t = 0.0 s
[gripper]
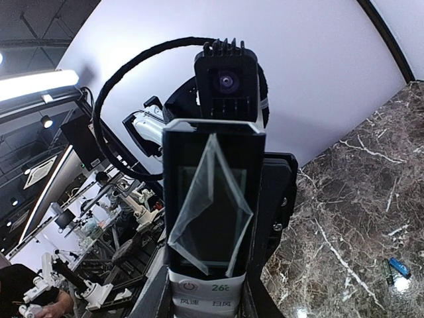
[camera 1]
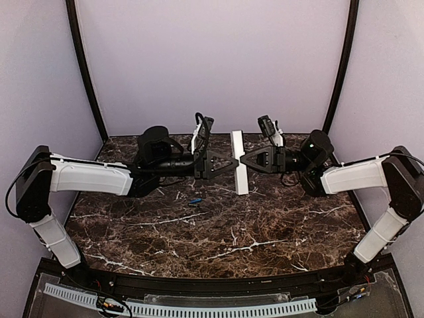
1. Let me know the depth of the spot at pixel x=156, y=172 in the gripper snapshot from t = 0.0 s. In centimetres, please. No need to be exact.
Roughly 85 centimetres.
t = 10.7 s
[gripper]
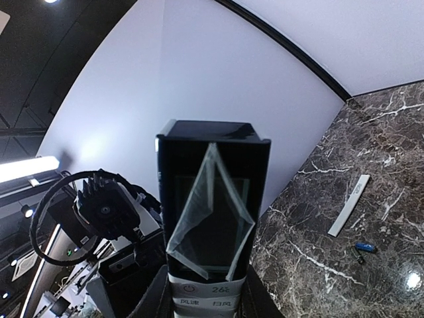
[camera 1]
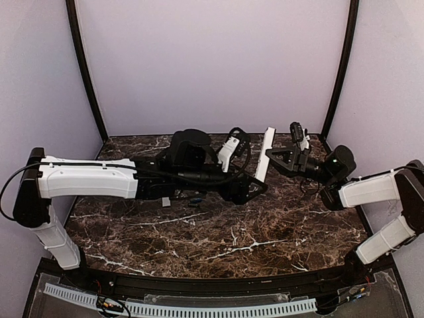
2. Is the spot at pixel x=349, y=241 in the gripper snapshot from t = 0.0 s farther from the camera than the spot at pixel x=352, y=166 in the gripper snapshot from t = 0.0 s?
No.
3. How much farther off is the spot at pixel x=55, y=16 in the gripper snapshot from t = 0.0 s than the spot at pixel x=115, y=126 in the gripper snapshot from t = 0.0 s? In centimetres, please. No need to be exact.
Roughly 139 centimetres.
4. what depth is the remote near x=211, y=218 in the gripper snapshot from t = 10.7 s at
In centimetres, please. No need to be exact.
Roughly 7 centimetres.
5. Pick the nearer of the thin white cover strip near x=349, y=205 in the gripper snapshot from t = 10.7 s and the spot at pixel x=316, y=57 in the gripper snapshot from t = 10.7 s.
The thin white cover strip near x=349, y=205 in the gripper snapshot from t = 10.7 s.
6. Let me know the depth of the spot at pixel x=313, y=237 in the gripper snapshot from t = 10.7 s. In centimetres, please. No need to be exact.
Roughly 45 centimetres.
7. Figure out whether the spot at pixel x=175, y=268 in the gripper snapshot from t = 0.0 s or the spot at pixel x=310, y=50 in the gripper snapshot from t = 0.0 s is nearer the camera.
The spot at pixel x=175, y=268 in the gripper snapshot from t = 0.0 s.
